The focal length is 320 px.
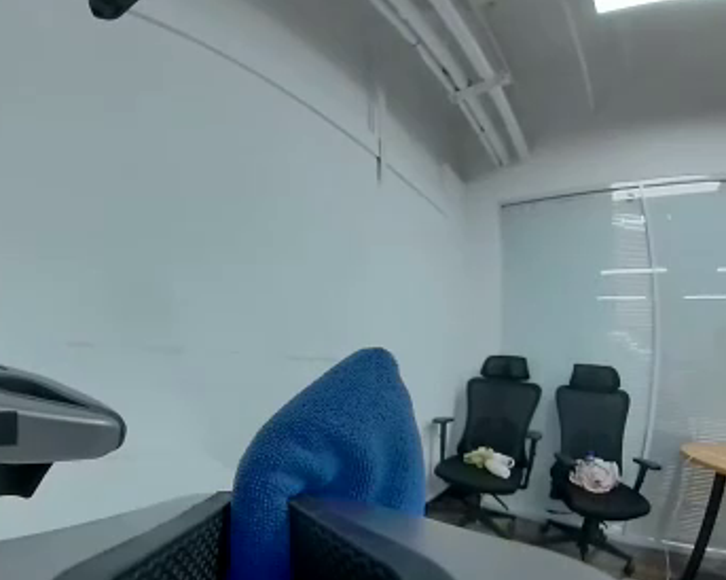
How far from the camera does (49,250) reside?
0.52 meters

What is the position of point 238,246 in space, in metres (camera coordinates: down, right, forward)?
(-0.146, -0.386, 0.961)

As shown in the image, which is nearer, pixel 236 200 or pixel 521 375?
pixel 236 200

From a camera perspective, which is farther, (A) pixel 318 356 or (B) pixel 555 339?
(B) pixel 555 339

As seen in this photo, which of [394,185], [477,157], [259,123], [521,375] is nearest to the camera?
[259,123]

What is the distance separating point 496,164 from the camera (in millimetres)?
2566

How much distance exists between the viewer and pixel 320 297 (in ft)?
4.08

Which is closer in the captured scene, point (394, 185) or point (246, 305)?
point (246, 305)

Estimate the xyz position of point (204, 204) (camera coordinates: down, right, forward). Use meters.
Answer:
(-0.272, -0.460, 0.876)

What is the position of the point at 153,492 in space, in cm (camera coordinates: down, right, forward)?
(55.0, -54.4, 63.1)

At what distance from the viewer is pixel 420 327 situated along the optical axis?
1893mm

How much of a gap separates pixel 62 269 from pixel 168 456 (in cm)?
57.5

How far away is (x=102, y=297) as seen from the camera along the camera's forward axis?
0.61 meters

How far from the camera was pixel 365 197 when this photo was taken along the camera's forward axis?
61.20 inches

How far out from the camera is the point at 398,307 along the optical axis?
1718 mm

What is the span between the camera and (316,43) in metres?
1.42

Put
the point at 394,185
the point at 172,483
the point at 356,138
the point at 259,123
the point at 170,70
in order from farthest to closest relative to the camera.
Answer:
the point at 394,185 → the point at 356,138 → the point at 259,123 → the point at 170,70 → the point at 172,483

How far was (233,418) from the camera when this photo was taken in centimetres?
88.1

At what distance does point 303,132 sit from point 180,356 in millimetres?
1005

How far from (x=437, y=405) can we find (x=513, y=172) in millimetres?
1855

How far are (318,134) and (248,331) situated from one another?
0.90 metres

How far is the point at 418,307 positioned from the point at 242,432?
125.7cm

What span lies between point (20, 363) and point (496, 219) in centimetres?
284.6
